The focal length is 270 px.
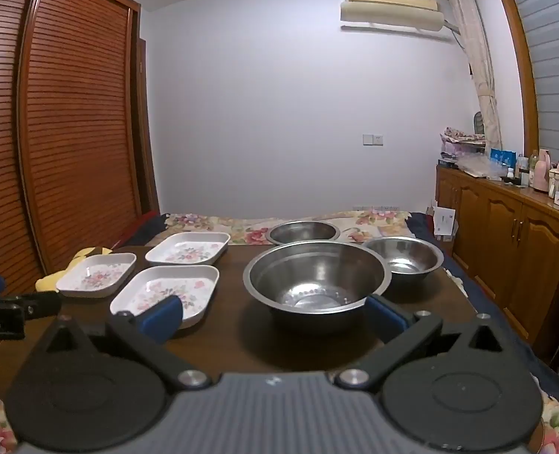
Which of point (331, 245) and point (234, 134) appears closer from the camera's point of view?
point (331, 245)

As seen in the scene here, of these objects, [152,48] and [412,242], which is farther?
[152,48]

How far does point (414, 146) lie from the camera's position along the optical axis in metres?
2.00

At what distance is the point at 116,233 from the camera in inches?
45.42

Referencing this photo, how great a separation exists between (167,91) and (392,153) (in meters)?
2.00

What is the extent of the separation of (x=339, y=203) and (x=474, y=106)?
1546mm

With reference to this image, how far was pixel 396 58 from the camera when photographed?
1784 mm

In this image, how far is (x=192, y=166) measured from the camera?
7.433 feet

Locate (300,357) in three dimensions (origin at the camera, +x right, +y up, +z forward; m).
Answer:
(0.022, -0.130, 0.252)

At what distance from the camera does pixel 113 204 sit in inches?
44.61

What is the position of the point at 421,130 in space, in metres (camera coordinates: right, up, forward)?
(1.167, 0.794, 1.945)

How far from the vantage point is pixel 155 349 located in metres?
0.07

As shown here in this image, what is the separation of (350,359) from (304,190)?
2032 mm

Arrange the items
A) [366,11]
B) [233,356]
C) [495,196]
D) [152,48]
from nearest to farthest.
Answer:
[233,356] < [495,196] < [366,11] < [152,48]

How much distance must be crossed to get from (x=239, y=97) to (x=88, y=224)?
157.3cm

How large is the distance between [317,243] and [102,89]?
123.2 centimetres

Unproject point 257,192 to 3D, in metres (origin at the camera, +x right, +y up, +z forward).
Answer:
(-0.183, 0.286, 2.274)

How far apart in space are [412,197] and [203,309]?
2213mm

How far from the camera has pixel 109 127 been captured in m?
1.06

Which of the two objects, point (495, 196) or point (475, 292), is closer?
point (475, 292)

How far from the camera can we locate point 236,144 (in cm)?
216.6

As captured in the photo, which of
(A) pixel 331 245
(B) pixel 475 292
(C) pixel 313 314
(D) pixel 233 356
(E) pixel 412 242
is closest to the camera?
(C) pixel 313 314

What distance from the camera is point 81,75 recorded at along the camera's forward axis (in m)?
0.80
